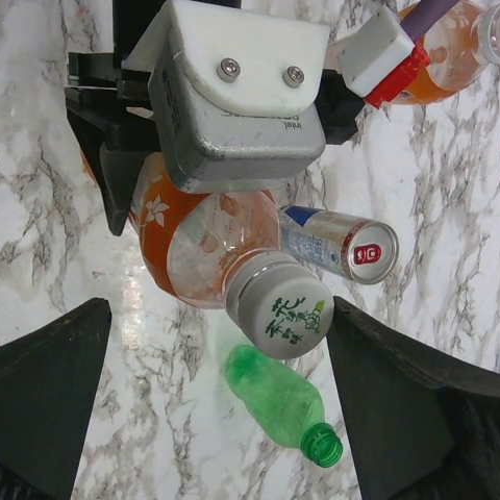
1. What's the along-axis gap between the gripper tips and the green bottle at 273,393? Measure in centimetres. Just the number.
5.7
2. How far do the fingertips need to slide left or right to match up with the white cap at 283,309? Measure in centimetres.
right by 2.2
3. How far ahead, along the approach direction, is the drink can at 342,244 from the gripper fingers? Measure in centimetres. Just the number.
12.7
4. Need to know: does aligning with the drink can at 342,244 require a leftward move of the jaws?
no
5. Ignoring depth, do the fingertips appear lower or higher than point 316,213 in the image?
lower
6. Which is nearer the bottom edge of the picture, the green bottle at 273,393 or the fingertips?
the green bottle at 273,393
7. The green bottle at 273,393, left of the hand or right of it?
right
